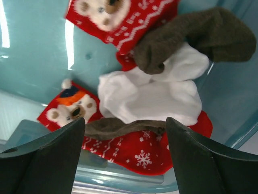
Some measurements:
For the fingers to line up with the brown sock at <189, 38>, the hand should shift 2.6 in right.
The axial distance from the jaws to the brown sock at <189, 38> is 2.8 in.
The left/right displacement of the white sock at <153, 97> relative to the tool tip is 1.3 in right.
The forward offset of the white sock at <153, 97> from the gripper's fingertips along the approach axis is 1.7 in.
